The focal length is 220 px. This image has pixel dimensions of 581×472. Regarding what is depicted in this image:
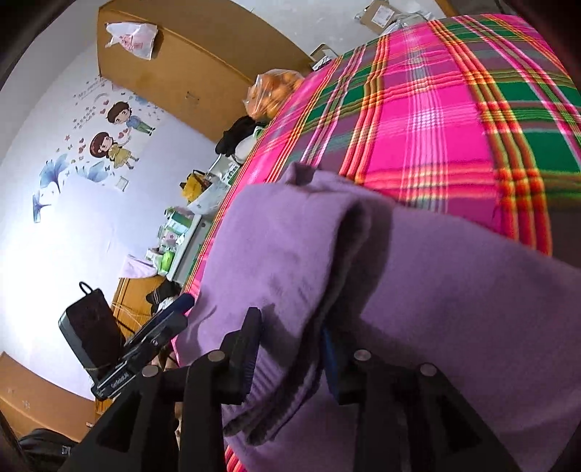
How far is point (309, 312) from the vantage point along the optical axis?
0.342 ft

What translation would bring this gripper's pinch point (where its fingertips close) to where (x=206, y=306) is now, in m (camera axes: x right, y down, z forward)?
(-0.081, 0.014, 0.075)

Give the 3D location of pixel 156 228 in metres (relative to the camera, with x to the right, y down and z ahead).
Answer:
(-0.959, -0.193, 1.412)

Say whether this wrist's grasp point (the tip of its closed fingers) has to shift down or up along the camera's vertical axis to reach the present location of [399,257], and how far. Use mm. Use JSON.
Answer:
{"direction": "up", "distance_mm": 35}

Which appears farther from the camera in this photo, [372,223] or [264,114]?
[264,114]

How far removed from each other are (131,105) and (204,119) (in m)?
0.685

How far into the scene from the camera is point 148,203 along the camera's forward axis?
1.353 metres

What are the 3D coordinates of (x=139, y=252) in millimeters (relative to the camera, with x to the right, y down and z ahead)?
(-1075, -16, 1345)

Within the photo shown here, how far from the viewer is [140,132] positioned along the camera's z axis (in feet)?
3.970

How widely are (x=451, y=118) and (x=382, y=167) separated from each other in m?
0.074

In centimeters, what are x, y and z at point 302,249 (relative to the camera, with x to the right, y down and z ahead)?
(0.8, -0.3, 12.2)

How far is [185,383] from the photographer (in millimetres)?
65

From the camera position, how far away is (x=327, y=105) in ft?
0.898

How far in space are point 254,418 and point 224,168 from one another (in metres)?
0.856

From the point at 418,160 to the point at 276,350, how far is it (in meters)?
0.150

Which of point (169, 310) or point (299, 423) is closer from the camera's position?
point (299, 423)

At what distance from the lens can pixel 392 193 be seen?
0.131 meters

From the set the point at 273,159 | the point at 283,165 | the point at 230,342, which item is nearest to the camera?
the point at 230,342

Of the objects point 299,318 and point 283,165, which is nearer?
point 299,318

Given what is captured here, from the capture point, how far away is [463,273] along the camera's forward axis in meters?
0.067

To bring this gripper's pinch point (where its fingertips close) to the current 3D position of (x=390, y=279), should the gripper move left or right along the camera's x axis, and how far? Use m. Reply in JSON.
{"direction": "right", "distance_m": 0.046}

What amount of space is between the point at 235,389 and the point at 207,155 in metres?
1.822

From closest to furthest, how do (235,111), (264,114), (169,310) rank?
(169,310)
(264,114)
(235,111)

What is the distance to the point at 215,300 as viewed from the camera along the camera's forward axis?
0.631ft

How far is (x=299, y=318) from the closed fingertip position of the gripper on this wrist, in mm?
23

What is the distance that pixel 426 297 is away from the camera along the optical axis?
0.260 ft

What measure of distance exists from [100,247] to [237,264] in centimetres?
161.5
